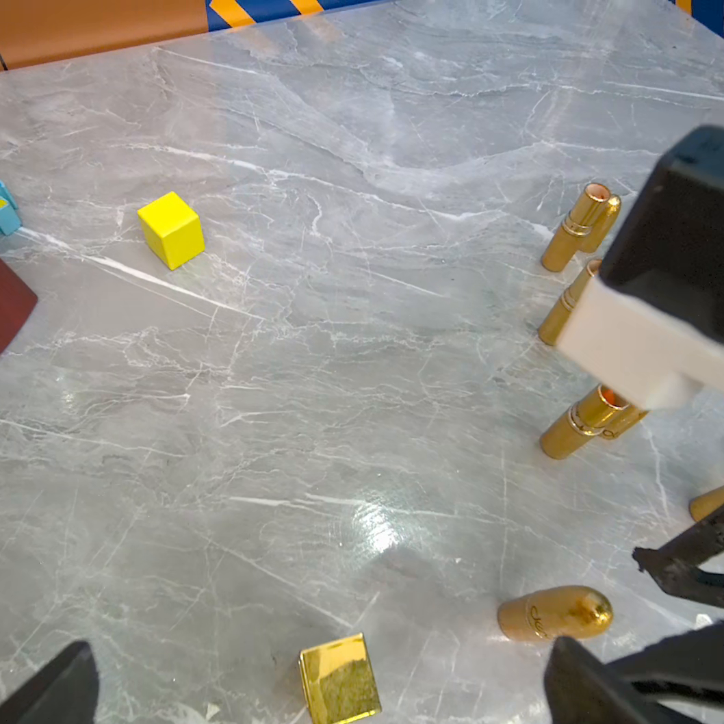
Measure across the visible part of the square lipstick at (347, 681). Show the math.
Real size ≈ 2.3 cm
Endpoints: (304, 693), (373, 675)
Size in pixels = √((373 - 304)² + (693 - 675)²) = 71 px
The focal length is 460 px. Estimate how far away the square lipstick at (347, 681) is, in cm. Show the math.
Depth = focal length · real size / size in pixels = 460 · 2.3 / 71 = 14.9 cm
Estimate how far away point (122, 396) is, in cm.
27.3
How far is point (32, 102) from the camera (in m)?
0.39
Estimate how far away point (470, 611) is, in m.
0.23
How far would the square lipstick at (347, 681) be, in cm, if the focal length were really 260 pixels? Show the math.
Depth = focal length · real size / size in pixels = 260 · 2.3 / 71 = 8.4 cm
